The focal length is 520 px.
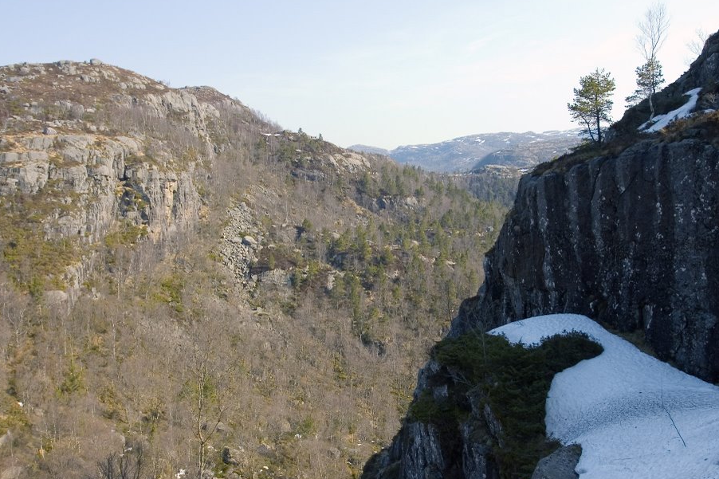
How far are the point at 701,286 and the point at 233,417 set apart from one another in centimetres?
5161

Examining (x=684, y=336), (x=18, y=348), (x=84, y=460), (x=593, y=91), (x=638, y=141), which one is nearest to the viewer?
(x=684, y=336)

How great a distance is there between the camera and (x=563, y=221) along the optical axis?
2713 cm

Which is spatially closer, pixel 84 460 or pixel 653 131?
pixel 653 131

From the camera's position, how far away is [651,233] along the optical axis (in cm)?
2186

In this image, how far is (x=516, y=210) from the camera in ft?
107

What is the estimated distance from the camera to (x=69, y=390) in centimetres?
5316

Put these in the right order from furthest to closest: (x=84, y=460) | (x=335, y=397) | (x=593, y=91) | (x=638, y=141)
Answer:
(x=335, y=397), (x=84, y=460), (x=593, y=91), (x=638, y=141)

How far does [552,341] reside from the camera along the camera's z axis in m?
22.1

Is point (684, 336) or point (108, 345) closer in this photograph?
point (684, 336)

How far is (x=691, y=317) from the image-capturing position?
19.8 meters

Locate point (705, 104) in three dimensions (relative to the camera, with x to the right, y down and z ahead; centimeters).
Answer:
(2009, -781, 2952)

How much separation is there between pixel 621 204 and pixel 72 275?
208 feet

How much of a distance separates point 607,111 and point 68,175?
7075 centimetres

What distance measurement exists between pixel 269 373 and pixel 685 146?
6113cm

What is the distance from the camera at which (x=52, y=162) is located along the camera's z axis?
75.8m

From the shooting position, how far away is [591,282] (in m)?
25.5

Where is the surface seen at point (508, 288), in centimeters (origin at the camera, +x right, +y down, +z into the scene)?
(956, 315, 3303)

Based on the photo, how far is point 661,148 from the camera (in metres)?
21.6

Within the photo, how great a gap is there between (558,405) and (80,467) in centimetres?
4039

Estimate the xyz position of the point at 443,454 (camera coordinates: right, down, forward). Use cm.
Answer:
(364, 926, 2241)

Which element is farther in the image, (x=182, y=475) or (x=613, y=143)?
(x=182, y=475)

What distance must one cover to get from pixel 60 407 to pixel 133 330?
626 inches
